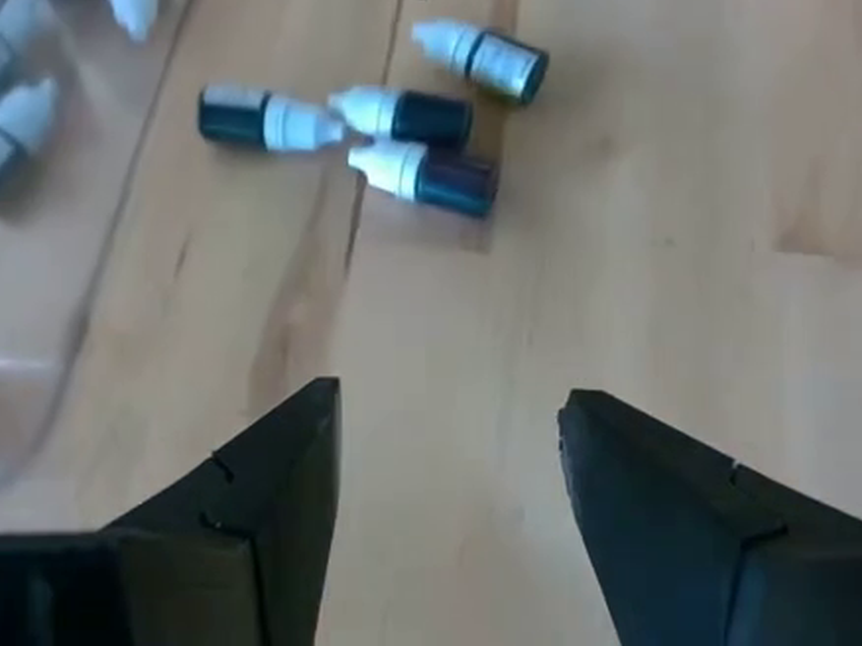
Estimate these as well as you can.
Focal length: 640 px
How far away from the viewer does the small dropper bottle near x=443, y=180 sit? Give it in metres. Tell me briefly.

Depth: 0.195 m.

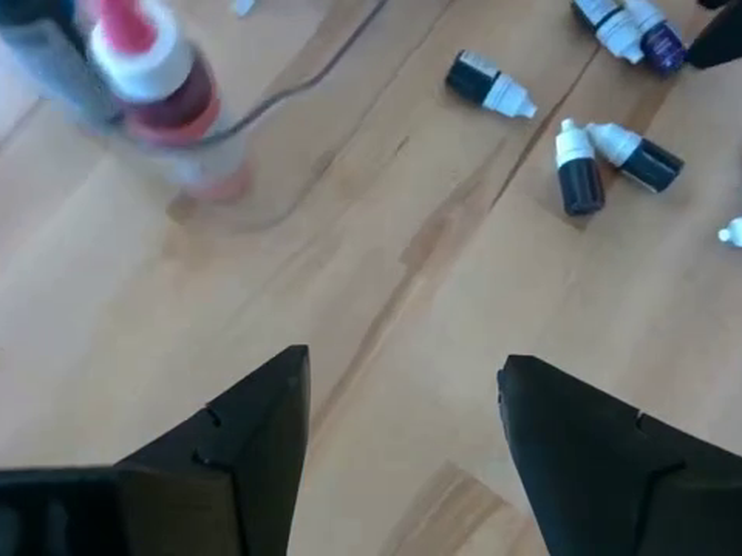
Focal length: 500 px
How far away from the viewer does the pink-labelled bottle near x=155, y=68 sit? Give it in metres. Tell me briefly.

Depth: 0.155 m.

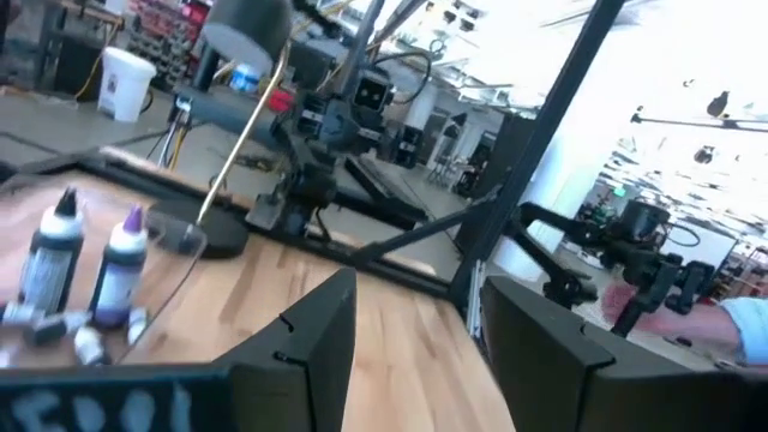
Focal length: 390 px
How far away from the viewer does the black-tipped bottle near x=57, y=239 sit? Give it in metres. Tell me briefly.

Depth: 0.325 m.

